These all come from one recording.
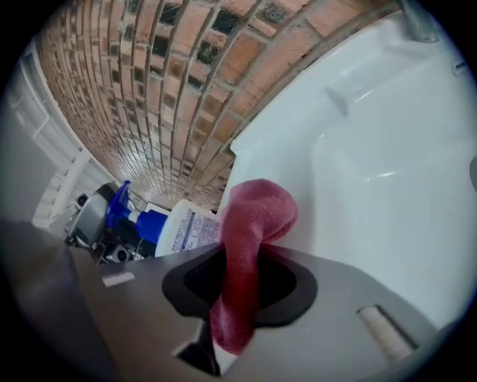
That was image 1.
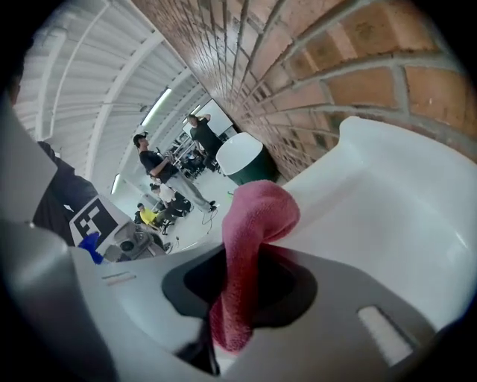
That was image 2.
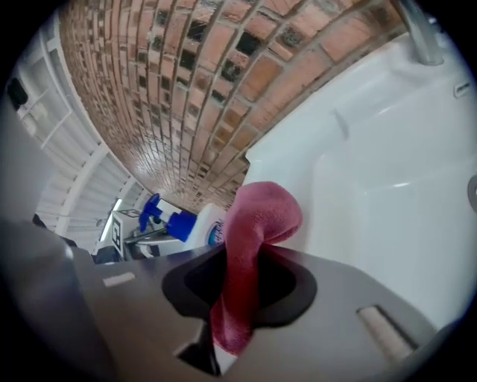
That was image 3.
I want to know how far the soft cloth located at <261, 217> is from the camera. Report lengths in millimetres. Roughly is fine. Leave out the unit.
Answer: 89
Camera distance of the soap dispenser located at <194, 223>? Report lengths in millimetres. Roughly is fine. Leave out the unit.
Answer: 128
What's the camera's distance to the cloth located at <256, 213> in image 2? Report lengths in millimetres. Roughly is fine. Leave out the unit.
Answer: 89
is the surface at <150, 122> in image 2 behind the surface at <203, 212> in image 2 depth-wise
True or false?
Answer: true
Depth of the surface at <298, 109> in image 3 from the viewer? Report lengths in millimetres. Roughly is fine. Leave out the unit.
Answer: 210
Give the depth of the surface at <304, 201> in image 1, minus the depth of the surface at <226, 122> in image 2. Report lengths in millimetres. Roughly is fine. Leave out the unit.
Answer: -2746
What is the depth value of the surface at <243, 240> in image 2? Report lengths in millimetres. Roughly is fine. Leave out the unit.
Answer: 79
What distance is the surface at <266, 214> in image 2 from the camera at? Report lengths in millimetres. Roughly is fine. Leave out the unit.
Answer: 92
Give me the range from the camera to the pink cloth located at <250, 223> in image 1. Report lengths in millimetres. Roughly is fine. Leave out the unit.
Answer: 91
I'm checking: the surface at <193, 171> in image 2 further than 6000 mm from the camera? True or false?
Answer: false
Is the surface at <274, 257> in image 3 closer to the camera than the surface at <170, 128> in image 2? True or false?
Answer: true
